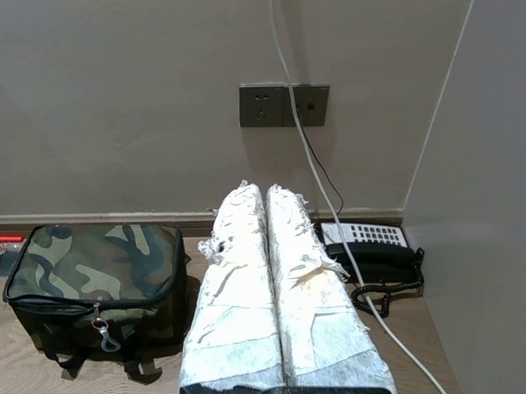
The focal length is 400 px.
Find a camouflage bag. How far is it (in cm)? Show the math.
Pixel: (94, 292)
Endpoints: (8, 303), (187, 303)
Size in pixels = 187 - 8 = 179 px
Real size ~ 32.6 cm
Distance from the camera = focal length * real size / size in pixels = 400 * 32.6 / 179 = 72.8 cm
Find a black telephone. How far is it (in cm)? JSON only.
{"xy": [387, 259], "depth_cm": 88.3}
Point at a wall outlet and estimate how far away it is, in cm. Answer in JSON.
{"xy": [264, 99], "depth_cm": 78.8}
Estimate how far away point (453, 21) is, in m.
0.688
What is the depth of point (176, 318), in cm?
77.8
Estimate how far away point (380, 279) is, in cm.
89.5
